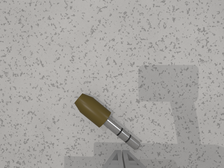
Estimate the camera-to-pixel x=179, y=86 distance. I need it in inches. 4.8
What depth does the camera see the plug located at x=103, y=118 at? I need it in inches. 4.4
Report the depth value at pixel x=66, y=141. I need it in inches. 4.9
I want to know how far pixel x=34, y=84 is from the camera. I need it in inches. 4.8
